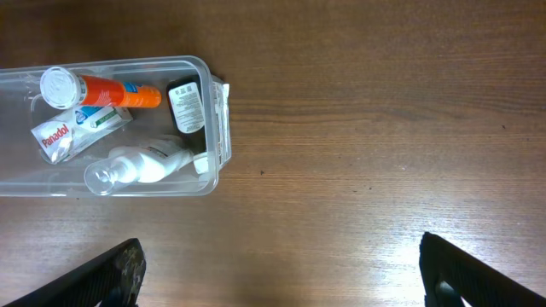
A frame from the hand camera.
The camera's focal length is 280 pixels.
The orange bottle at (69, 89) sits 23 cm from the camera.
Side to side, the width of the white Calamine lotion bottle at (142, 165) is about 4 cm.
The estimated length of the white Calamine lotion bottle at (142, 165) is 12 cm.
